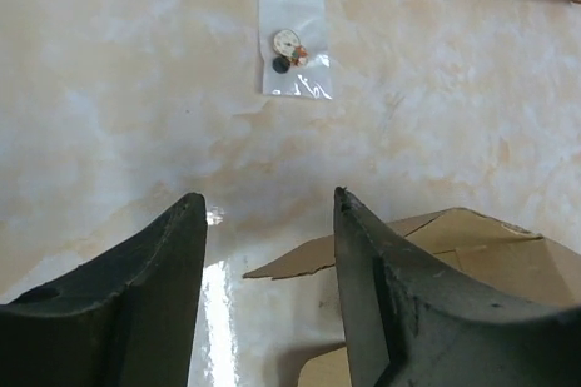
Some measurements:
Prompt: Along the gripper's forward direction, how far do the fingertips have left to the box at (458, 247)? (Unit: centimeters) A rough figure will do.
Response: 2

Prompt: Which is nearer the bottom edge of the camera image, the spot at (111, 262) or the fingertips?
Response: The spot at (111, 262).

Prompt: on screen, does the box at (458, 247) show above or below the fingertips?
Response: Below.

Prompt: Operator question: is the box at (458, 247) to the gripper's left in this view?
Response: No.

